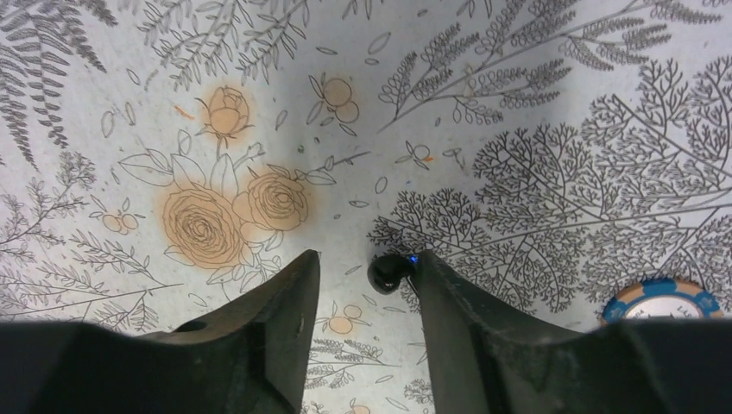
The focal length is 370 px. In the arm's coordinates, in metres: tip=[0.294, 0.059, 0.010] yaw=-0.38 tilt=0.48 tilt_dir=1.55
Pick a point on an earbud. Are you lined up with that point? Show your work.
Earbud: pixel (392, 267)
Spot straight below the gripper: (371, 247)
Offset right in the image: about 0.010 m
Offset up in the image: about -0.008 m
Image right, in the arm's axes = (cos(yaw), sin(yaw)) = (cos(-0.38), sin(-0.38)) = (0.929, -0.371)
Image up, in the arm's axes = (-sin(yaw), cos(yaw)) = (0.371, 0.929)
Move = offset right * image right + offset up * image up = 0.010 * (0.929, -0.371) + (-0.008) * (0.371, 0.929) = (0.006, -0.011) m
Target = tip + move = (0.294, 0.059) + (0.006, -0.011) = (0.300, 0.048) m
Length of the move = sqrt(0.006^2 + (-0.011)^2) = 0.013 m
Lined up (within 0.02 m)? 0.013 < 0.02, so yes
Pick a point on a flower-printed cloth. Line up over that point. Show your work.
Flower-printed cloth: pixel (237, 133)
Spot straight below the gripper: (371, 247)
Offset right in the image: about -0.052 m
Offset up in the image: about 0.046 m
Image right, in the arm's axes = (cos(yaw), sin(yaw)) = (cos(-0.38), sin(-0.38)) = (0.929, -0.371)
Image up, in the arm's axes = (-sin(yaw), cos(yaw)) = (0.371, 0.929)
Move = offset right * image right + offset up * image up = -0.052 * (0.929, -0.371) + 0.046 * (0.371, 0.929) = (-0.031, 0.062) m
Target = tip + move = (0.294, 0.059) + (-0.031, 0.062) = (0.263, 0.121) m
Length of the move = sqrt((-0.031)^2 + 0.062^2) = 0.069 m
Lined up already (within 0.02 m)? 0.069 >= 0.02, so no
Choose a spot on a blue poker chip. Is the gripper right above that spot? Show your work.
Blue poker chip: pixel (657, 297)
Spot straight below the gripper: (371, 247)
Offset right in the image: about 0.111 m
Offset up in the image: about -0.011 m
Image right, in the arm's axes = (cos(yaw), sin(yaw)) = (cos(-0.38), sin(-0.38)) = (0.929, -0.371)
Image up, in the arm's axes = (-sin(yaw), cos(yaw)) = (0.371, 0.929)
Move = offset right * image right + offset up * image up = 0.111 * (0.929, -0.371) + (-0.011) * (0.371, 0.929) = (0.099, -0.051) m
Target = tip + move = (0.294, 0.059) + (0.099, -0.051) = (0.393, 0.008) m
Length of the move = sqrt(0.099^2 + (-0.051)^2) = 0.111 m
Lined up (within 0.02 m)? 0.111 >= 0.02, so no
